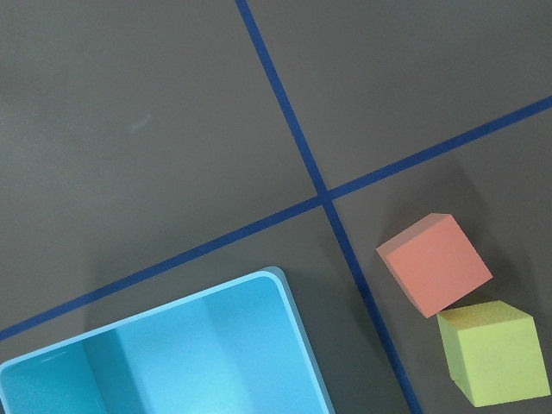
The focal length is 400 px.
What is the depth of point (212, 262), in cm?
39.7
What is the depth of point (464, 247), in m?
0.318
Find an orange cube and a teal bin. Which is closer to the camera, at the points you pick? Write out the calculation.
Orange cube: at (432, 259), depth ≈ 32.0 cm
Teal bin: at (222, 349), depth ≈ 39.4 cm
Compare the depths: 32.0 < 39.4
Closer: orange cube
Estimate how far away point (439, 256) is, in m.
0.320
